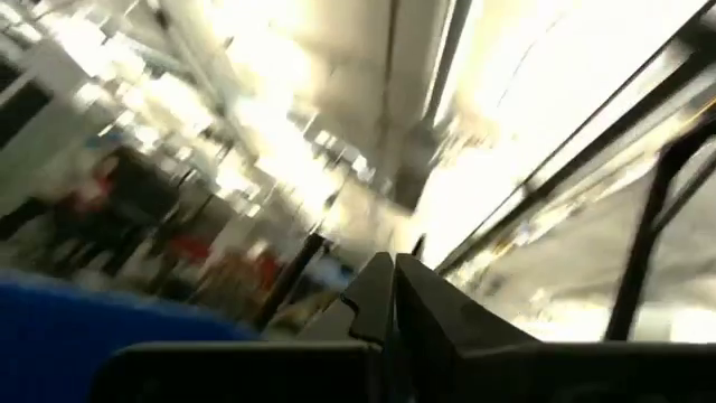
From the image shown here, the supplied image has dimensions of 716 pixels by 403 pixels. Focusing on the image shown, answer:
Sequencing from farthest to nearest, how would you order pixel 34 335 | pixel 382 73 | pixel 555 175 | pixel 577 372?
pixel 382 73 > pixel 555 175 > pixel 34 335 > pixel 577 372

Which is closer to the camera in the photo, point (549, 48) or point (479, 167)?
point (549, 48)

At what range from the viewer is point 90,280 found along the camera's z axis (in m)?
4.092

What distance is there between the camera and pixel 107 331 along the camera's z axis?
42.6 centimetres

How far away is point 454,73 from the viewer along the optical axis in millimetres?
2421

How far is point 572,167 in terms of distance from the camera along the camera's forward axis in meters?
1.837

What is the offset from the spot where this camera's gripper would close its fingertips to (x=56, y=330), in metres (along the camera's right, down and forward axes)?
(-0.315, 0.107, 0.249)

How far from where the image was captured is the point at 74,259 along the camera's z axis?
4091 mm

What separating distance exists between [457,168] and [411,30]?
1.389 metres

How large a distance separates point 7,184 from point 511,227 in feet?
17.586

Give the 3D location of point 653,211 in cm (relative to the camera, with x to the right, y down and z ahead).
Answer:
(66.8, 1.4, 81.7)

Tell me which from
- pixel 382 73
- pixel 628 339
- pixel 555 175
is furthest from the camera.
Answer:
pixel 382 73

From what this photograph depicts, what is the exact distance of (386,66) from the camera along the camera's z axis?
3029mm

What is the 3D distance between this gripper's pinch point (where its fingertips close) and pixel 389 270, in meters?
0.019

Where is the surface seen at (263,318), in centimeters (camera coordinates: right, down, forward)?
(-32.3, 37.4, 119.1)

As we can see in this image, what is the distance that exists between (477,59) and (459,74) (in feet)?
0.593

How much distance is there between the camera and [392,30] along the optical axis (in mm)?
2695

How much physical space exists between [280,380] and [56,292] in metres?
0.430

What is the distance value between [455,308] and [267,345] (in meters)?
0.045

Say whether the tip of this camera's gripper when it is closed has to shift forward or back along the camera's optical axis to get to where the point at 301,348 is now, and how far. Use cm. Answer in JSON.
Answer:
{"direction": "back", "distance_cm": 7.4}

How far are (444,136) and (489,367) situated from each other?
3147mm

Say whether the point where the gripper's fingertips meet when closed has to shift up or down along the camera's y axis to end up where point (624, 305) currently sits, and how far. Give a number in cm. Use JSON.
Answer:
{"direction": "down", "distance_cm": 19.4}

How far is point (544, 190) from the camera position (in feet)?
6.998

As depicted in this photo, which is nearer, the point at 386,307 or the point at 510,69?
the point at 386,307

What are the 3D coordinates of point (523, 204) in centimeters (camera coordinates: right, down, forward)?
(105.9, -0.4, 236.3)

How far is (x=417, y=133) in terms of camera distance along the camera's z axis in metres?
3.177

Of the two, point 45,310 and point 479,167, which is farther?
point 479,167
